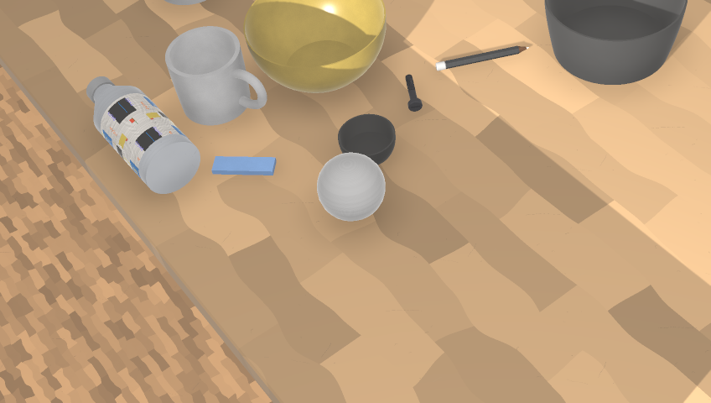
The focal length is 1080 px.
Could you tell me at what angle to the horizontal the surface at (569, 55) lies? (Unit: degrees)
80
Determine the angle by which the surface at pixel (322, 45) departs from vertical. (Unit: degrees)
90
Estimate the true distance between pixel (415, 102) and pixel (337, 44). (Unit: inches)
5.6
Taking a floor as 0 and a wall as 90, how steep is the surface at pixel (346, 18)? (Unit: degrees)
53
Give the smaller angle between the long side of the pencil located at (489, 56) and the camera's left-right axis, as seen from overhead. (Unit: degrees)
11
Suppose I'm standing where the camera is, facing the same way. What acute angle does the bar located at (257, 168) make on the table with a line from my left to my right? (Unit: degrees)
7
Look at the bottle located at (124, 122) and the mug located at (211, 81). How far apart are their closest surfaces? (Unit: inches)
1.1
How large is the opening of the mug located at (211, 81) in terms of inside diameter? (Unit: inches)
2.8
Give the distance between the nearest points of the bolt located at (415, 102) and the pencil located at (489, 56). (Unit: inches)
1.2
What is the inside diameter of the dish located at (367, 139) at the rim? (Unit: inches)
2.2
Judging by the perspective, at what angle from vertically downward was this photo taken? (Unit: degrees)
41
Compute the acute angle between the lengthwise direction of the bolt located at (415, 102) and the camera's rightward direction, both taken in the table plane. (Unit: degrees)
83
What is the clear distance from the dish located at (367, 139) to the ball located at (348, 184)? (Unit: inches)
0.7
